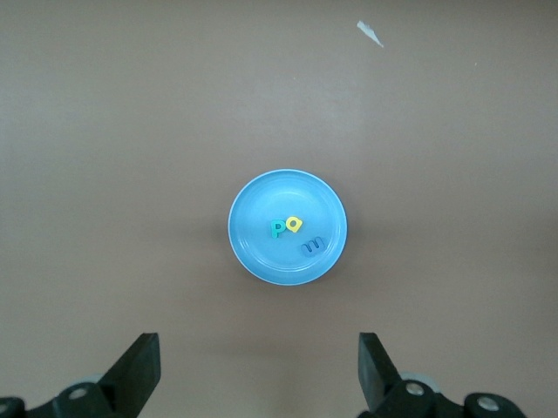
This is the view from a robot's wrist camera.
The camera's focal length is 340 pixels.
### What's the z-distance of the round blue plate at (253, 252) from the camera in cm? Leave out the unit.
58.5

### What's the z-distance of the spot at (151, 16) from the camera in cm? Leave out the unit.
54.7

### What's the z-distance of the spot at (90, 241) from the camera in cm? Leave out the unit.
61.3

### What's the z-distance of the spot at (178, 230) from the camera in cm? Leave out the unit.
60.0

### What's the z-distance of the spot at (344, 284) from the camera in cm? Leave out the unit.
59.6

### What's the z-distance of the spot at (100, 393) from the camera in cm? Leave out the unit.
10.5

